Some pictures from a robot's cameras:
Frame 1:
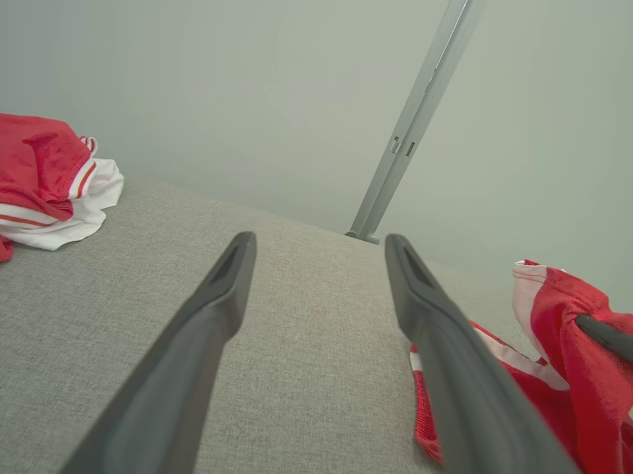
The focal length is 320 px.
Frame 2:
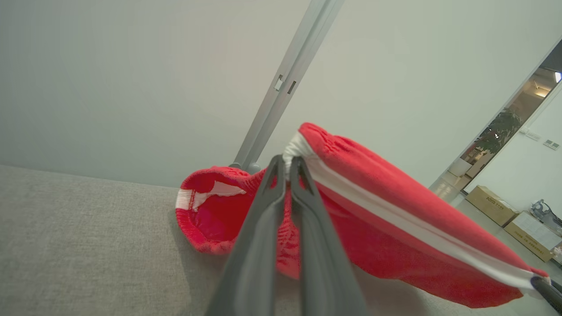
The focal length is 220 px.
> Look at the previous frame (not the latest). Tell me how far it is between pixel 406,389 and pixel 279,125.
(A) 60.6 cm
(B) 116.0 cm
A
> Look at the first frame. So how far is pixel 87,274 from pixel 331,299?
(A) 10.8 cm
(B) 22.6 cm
B
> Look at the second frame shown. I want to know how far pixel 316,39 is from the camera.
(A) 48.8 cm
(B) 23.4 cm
A
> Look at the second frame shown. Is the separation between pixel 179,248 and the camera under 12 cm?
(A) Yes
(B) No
B
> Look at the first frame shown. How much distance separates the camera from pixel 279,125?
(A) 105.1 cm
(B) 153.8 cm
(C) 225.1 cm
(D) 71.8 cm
D
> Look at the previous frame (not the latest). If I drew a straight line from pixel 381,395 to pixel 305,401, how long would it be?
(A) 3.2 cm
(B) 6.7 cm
B
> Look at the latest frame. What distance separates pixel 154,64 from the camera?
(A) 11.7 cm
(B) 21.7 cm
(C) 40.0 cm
C
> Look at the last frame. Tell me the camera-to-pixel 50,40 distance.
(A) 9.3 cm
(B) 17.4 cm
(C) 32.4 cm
C
